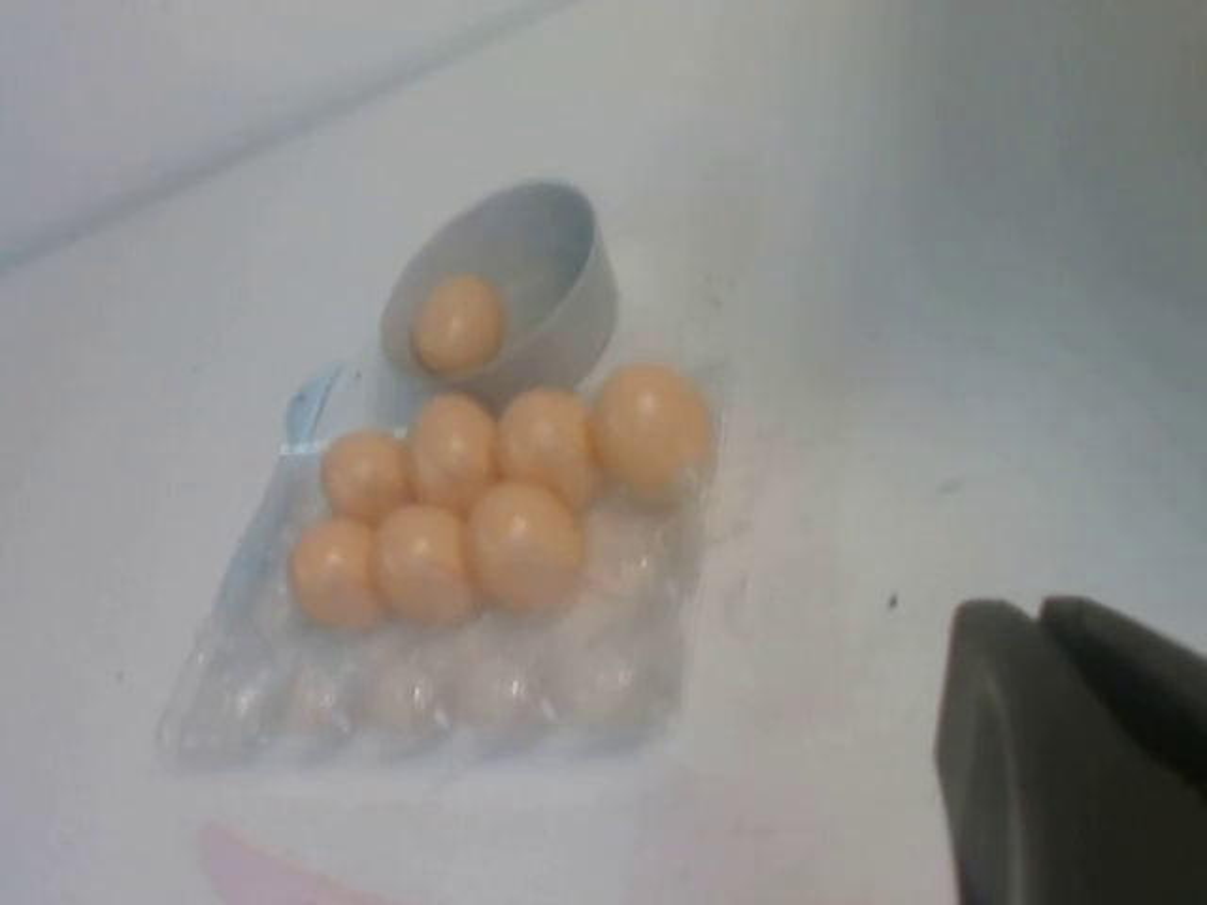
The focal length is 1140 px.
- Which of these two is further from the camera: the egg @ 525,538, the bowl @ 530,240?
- The bowl
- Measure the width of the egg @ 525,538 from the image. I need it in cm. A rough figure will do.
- 4 cm
